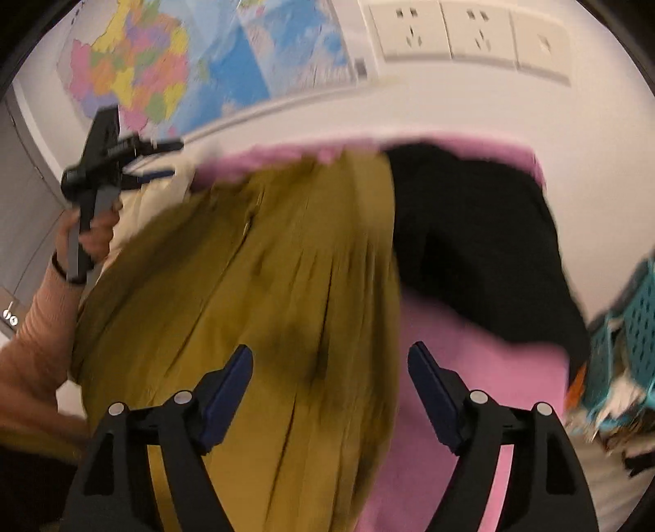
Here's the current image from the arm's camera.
[request] From the camera, how far is the black garment at <483, 228>? Answer in a sentence.
[reply] Relative to the camera, the black garment at <483, 228> sits at a depth of 20.3 cm.
[request] If I'm looking through this camera, how far away is the spot at pixel <451, 460>? Answer in a sentence.
[reply] By my estimate, the spot at pixel <451, 460> is 12.9 cm from the camera.
[request] In this photo, does the spot at pixel <468, 233> lie less than 30 cm from the point the shot was taken from?
[reply] yes
[request] Which one is farther, camera-wise: the spot at pixel <434, 164> or the spot at pixel <515, 401>? Answer in a sentence.
[reply] In this photo, of the spot at pixel <434, 164> and the spot at pixel <515, 401>, the more distant one is the spot at pixel <434, 164>.
[request] The spot at pixel <343, 138> is how far from the camera? Answer in a sentence.
[reply] In this image, the depth of the spot at pixel <343, 138> is roughly 33.7 cm.
[request] Camera distance of the spot at pixel <468, 355>? Answer in a sentence.
[reply] The spot at pixel <468, 355> is at a depth of 17.3 cm.
[request] How much distance separates the camera from the spot at pixel <204, 398>? Answer in a sentence.
[reply] The camera is separated from the spot at pixel <204, 398> by 7.3 cm.
[request] What is the true 3D distance from the black garment at <483, 228> to the spot at pixel <468, 355>? Answer in a sentence.
[reply] The distance separating the black garment at <483, 228> and the spot at pixel <468, 355> is roughly 11.9 cm.
